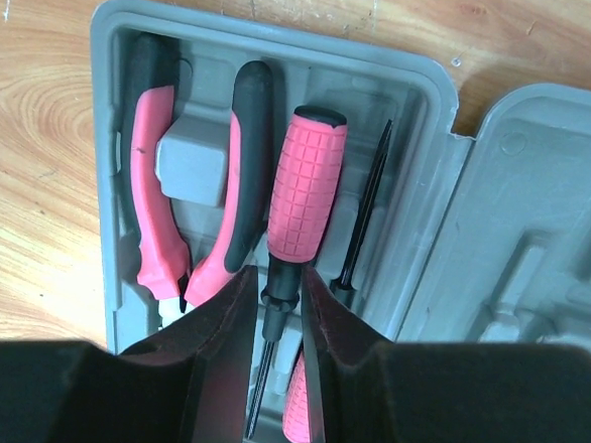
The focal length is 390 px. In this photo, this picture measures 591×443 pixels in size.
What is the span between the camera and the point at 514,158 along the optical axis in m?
0.136

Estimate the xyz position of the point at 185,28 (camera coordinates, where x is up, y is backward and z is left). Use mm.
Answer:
(61, -123, 35)

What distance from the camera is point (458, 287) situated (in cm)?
16.2

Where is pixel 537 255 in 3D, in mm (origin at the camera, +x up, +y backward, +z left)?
(-13, -145, -90)

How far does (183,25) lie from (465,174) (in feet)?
0.331

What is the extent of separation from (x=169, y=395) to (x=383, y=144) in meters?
0.108

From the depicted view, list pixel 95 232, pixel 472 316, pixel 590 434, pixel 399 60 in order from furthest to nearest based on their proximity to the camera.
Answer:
1. pixel 95 232
2. pixel 472 316
3. pixel 399 60
4. pixel 590 434

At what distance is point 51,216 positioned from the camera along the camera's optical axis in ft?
0.651

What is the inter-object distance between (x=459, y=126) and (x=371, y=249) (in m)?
0.055

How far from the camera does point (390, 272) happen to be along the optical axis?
0.146 meters

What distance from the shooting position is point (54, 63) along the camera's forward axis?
163mm

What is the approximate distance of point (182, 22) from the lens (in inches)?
4.85

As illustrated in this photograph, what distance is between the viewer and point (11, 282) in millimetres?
225

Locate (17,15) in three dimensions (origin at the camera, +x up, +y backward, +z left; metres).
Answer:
(0.083, -0.158, 0.112)

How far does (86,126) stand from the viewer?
17.2cm

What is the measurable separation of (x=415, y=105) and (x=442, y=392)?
11.1cm

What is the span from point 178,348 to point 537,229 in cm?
13.4

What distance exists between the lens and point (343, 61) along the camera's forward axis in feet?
0.382

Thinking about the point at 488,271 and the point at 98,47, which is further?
the point at 488,271

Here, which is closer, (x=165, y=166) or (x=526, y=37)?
(x=526, y=37)

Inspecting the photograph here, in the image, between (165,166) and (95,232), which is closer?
(165,166)

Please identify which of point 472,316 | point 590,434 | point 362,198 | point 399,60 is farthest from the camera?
point 472,316

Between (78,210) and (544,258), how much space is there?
0.682 ft
